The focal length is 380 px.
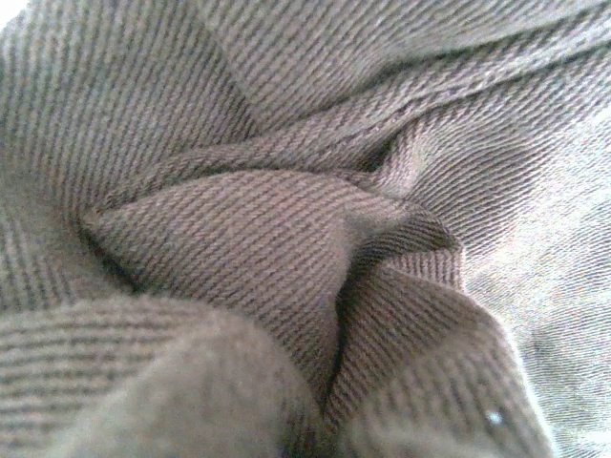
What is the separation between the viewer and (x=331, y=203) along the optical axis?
73 millimetres

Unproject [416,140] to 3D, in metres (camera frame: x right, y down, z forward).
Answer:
(0.023, -0.019, 0.078)

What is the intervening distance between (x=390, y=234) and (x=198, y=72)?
0.053m

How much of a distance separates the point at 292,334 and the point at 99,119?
5.5 centimetres

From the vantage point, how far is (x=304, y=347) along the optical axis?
74 millimetres

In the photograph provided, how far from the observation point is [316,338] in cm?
7.5

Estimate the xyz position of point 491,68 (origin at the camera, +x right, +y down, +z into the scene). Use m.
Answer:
(0.037, -0.032, 0.073)

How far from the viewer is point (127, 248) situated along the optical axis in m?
0.067

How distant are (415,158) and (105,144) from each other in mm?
63

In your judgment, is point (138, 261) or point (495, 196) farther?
point (495, 196)

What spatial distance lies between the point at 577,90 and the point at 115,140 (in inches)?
3.71

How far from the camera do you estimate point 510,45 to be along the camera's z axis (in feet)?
0.233

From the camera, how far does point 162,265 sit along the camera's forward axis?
68 millimetres

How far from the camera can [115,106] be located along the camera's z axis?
0.071 m

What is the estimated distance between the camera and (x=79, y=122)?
7.0 centimetres

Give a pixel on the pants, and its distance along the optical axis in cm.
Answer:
(285,239), 7.0 cm

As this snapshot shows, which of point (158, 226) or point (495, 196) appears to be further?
point (495, 196)
